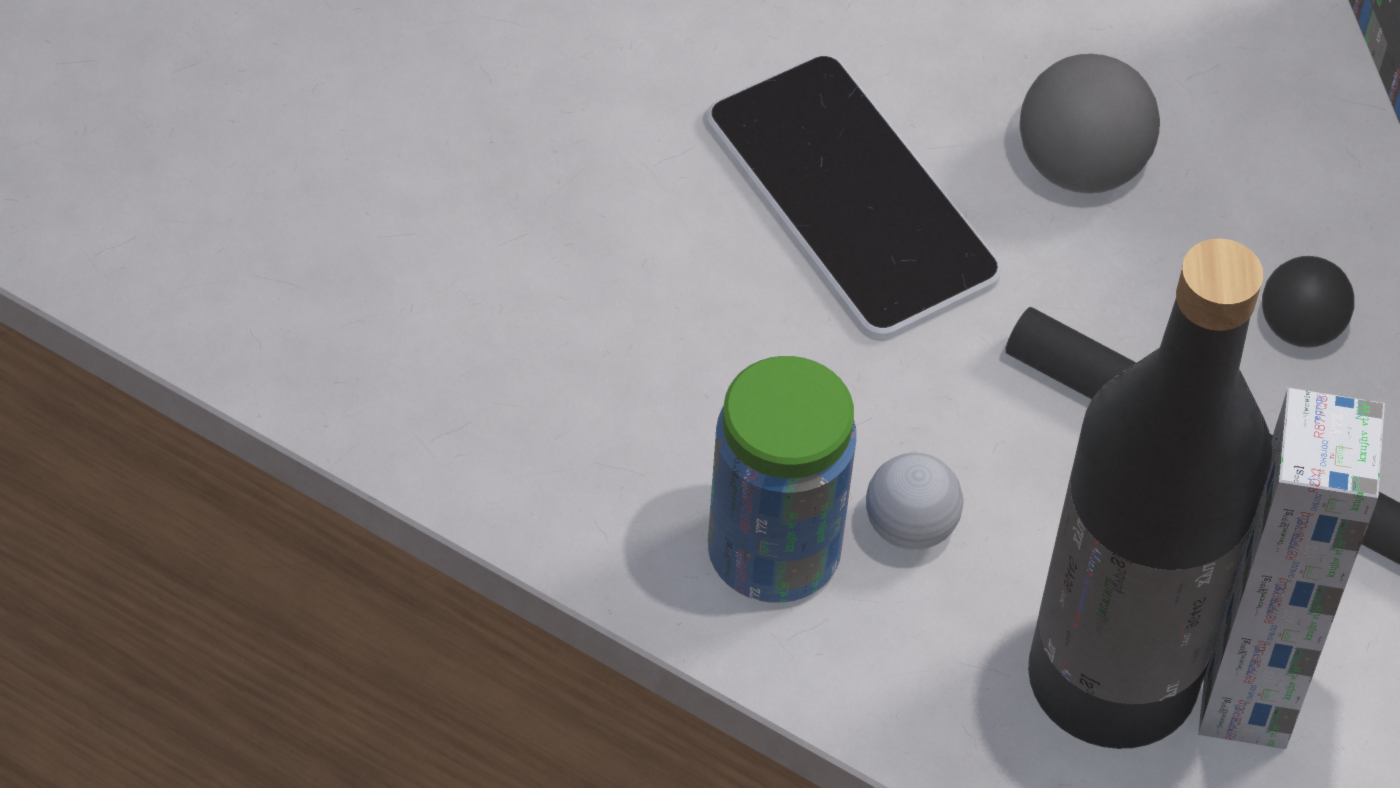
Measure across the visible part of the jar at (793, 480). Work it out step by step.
True size ~ 5.8 cm
Edge pixels: (713, 470), (849, 488)
Size in the image = sqrt((849 - 713)**2 + (488 - 470)**2) = 137 px
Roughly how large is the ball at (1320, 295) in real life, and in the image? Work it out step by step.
True size ~ 4.2 cm
Edge pixels: (1267, 322), (1349, 281)
Size in the image = sqrt((1349 - 1267)**2 + (322 - 281)**2) = 92 px
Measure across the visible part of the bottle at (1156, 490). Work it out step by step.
True size ~ 7.4 cm
Edge pixels: (1072, 467), (1253, 517)
Size in the image = sqrt((1253 - 1072)**2 + (517 - 467)**2) = 188 px
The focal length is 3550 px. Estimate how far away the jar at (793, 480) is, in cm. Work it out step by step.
Depth = focal length * true size / size in the image = 3550 * 5.8 / 137 = 150.3 cm
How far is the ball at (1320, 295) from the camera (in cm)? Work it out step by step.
Depth = focal length * true size / size in the image = 3550 * 4.2 / 92 = 162.1 cm
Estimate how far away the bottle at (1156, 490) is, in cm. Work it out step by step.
Depth = focal length * true size / size in the image = 3550 * 7.4 / 188 = 139.7 cm
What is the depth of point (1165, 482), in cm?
138.1
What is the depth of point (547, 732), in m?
2.335
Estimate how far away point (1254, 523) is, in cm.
144.9
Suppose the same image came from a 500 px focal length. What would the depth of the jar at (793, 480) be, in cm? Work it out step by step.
Depth = focal length * true size / size in the image = 500 * 5.8 / 137 = 21.2 cm
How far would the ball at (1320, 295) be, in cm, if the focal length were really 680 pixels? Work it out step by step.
Depth = focal length * true size / size in the image = 680 * 4.2 / 92 = 31.0 cm
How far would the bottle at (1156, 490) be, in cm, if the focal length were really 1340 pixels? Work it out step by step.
Depth = focal length * true size / size in the image = 1340 * 7.4 / 188 = 52.7 cm
